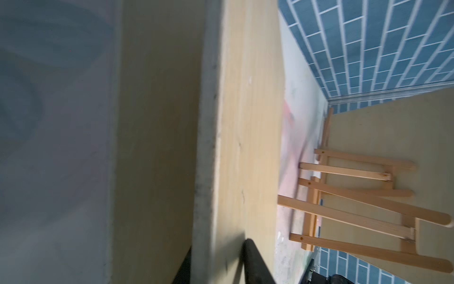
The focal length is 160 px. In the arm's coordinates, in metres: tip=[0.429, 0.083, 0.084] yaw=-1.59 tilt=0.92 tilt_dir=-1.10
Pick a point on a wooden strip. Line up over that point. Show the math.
Wooden strip: at (336, 246)
Spot straight below the gripper: (161, 207)
Gap right in the image: about 0.370 m
Gap up in the image: about -0.176 m
Image right, in the arm's axes = (cos(yaw), sin(yaw)) = (cos(-1.59), sin(-1.59)) = (-0.019, -1.000)
Image up, in the arm's axes = (-sin(yaw), cos(yaw)) = (1.000, -0.019)
Move = gap right * image right + gap up * image up = 0.370 * (-0.019, -1.000) + (-0.176) * (1.000, -0.019) = (-0.183, -0.367) m
New position = tip + move = (0.429, 0.083) + (-0.183, -0.367) = (0.246, -0.284) m
Length of the move = sqrt((-0.183)^2 + (-0.367)^2) = 0.410 m
Lined up before moving (within 0.02 m)? 0.410 >= 0.02, so no
